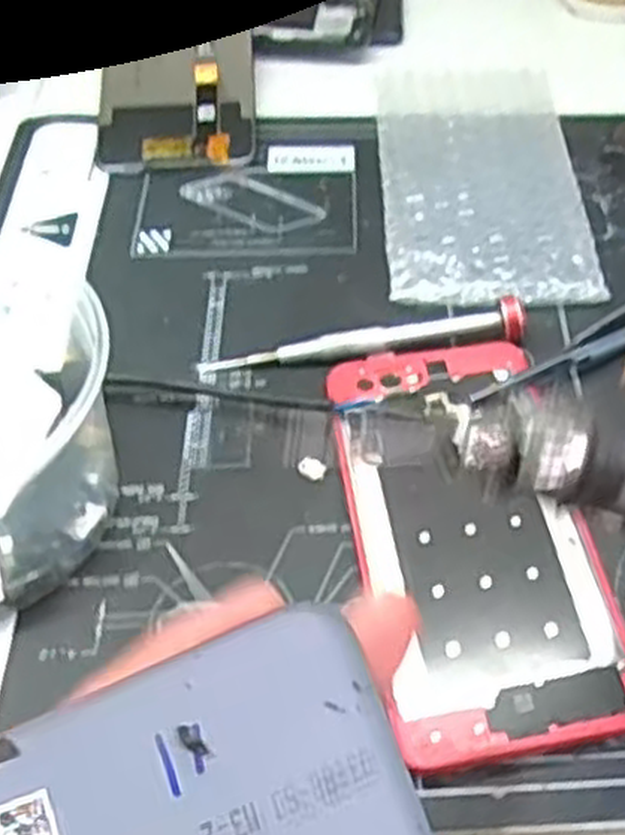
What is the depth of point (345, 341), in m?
0.353
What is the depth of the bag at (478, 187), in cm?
43.3
